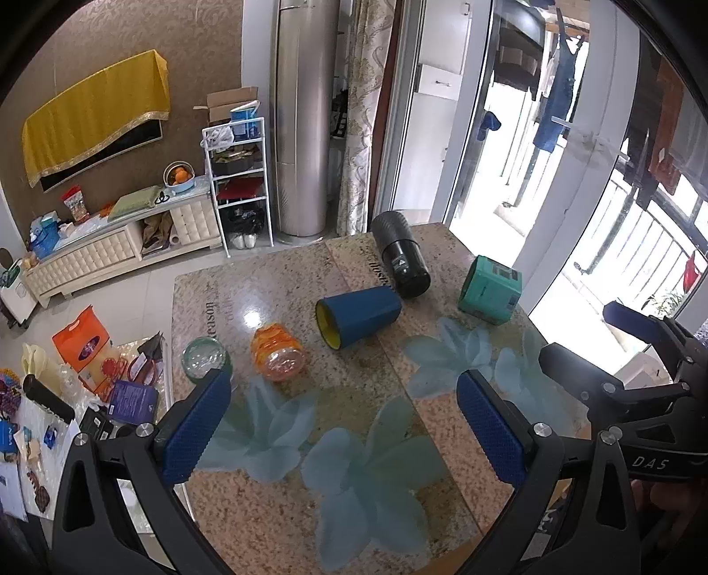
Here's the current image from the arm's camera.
Checking: how far is the surface at (506, 156) from my camera right now? Don't use digits.
two hundred centimetres

From the camera's point of view, is the surface at (179, 187) more than 200 centimetres away? Reply YES or NO.
NO

Let me know the depth of the surface at (377, 89). Don't use digits.
one hundred ten centimetres

distance from camera to the surface at (268, 382)? Don't use digits.
thirty-five centimetres

Estimate, in the real 3D scene, the distance from the surface at (377, 89) to the surface at (268, 382). Don't use digits.
one hundred forty-two centimetres

